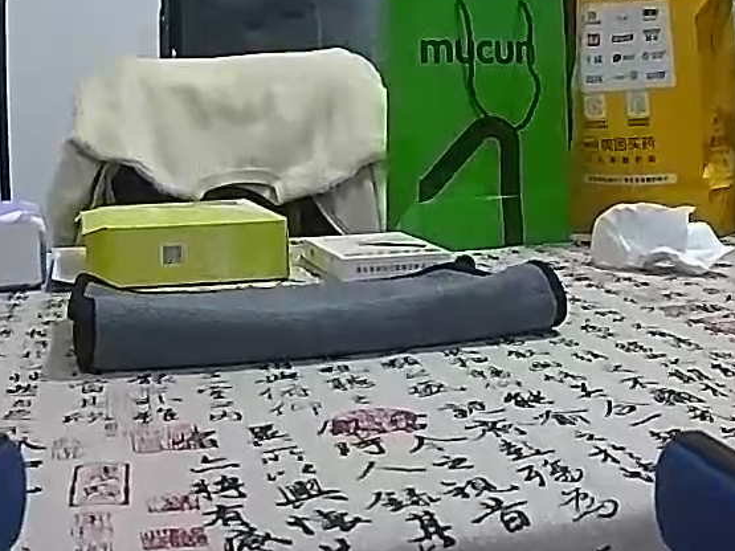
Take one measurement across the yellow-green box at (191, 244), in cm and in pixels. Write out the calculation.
Physical span ~ 17.3 cm
Edges: (81, 249), (289, 240)
Apparent span = sqrt((289 - 81)**2 + (249 - 240)**2) = 208 px
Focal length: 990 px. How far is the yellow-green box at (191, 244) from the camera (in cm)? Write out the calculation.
Distance from the camera = focal length * physical span / apparent span = 990 * 17.3 / 208 = 82.3 cm
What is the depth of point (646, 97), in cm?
99.6
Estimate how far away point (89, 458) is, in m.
0.392
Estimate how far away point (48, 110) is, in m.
2.233
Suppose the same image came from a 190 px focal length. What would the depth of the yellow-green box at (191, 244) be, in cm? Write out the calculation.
Distance from the camera = focal length * physical span / apparent span = 190 * 17.3 / 208 = 15.8 cm
